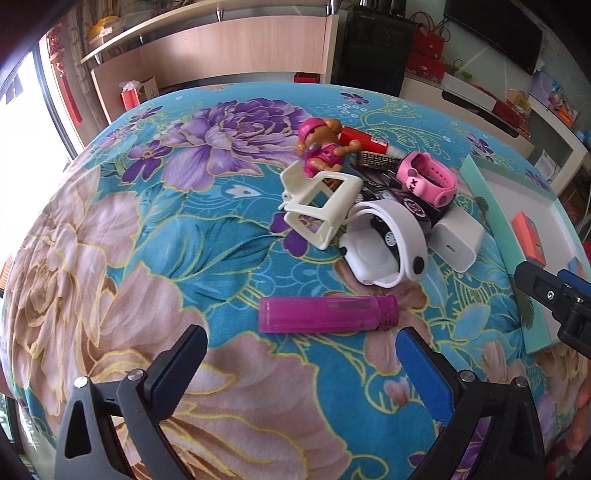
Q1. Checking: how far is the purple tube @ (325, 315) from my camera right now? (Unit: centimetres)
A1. Estimated at 11.6 centimetres.

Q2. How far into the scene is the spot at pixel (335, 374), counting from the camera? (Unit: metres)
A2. I'd estimate 0.111 metres.

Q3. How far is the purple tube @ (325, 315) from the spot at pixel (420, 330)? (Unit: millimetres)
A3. 66 millimetres

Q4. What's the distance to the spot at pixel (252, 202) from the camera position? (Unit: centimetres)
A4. It's 16.7 centimetres away.

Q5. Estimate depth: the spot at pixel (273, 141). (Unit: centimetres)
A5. Looks like 21.6 centimetres.

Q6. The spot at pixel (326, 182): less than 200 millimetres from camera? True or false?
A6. True.

